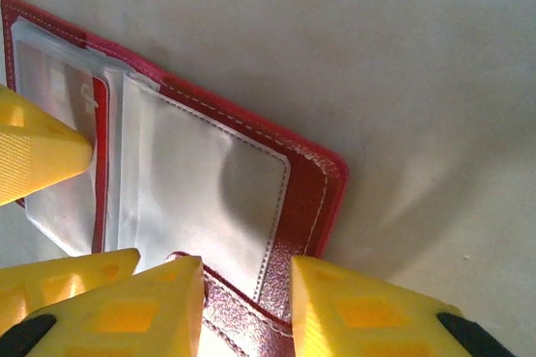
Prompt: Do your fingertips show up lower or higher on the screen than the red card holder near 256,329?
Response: The fingertips are higher in the picture.

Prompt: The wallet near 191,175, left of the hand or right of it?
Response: Easy: left.

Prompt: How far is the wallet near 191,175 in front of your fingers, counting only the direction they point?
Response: Something like 0.029 m.

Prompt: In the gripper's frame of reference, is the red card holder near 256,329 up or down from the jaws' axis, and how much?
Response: It's 0.031 m down in the gripper's frame.

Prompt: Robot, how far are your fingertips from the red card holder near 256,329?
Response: Distance is 0.032 m.

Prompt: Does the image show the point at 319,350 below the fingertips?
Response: Yes.

